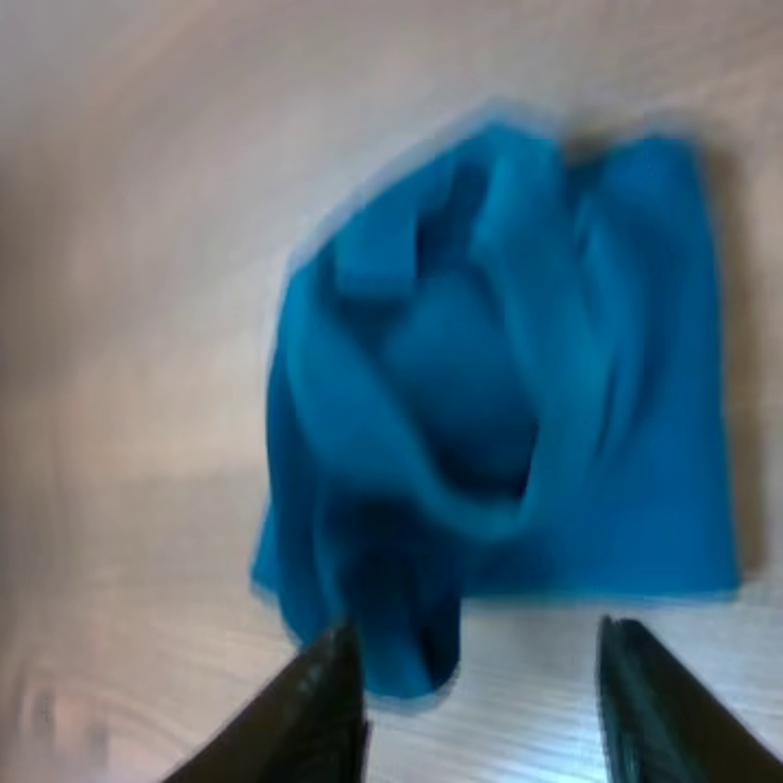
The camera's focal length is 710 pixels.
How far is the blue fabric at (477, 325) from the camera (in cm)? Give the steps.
Actual size ≈ 20.9 cm
Endpoints: (464, 142), (496, 594)
Size in pixels = sqrt((496 - 464)^2 + (594 - 142)^2) = 453 px
Distance from the camera = focal length * actual size / size in pixels = 710 * 20.9 / 453 = 32.8 cm
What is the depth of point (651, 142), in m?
0.311
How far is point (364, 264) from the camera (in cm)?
32.6
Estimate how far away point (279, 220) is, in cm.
49.1
